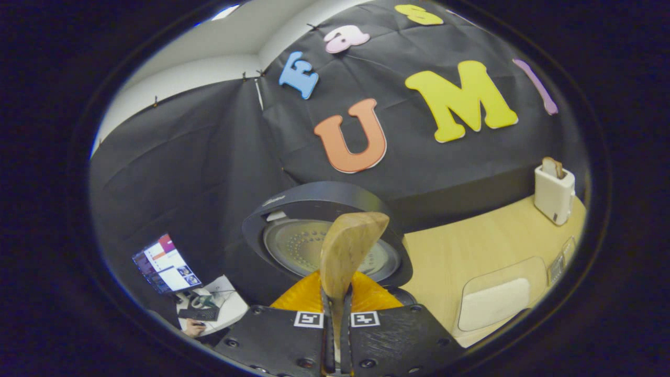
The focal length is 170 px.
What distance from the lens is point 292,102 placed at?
78.1 centimetres

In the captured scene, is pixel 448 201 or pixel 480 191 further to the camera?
pixel 448 201

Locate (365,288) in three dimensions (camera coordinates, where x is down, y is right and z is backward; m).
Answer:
(0.065, 0.023, -0.103)

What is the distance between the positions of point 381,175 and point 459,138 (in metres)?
0.369

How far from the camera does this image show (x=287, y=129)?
0.828m

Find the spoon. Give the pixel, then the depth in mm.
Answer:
[348,252], 95 mm

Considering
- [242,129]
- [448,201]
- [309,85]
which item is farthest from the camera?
[242,129]

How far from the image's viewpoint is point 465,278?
320 mm

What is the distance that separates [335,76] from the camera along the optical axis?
1.966ft

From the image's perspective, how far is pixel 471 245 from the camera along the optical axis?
42.2cm

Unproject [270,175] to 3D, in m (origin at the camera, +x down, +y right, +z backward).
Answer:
(-0.170, -0.322, -0.852)

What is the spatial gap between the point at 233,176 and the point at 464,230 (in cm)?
110.5

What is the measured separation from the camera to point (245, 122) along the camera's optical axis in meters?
0.781

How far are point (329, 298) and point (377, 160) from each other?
67.1cm

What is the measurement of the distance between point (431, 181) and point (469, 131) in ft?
0.908

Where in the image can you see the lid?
(324, 241)

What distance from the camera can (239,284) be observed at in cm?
83.3

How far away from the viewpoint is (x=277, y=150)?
2.904 ft

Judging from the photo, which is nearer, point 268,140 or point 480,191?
point 480,191

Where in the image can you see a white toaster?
(554, 193)
